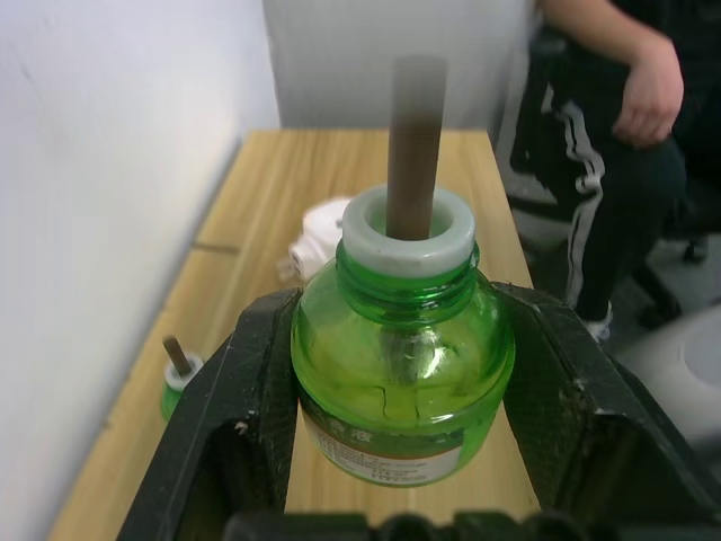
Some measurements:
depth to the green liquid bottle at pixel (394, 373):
7.0 cm.
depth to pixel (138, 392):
29.4 cm.
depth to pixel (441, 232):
7.1 cm.
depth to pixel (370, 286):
6.8 cm.
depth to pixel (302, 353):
7.7 cm.
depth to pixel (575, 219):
87.5 cm.
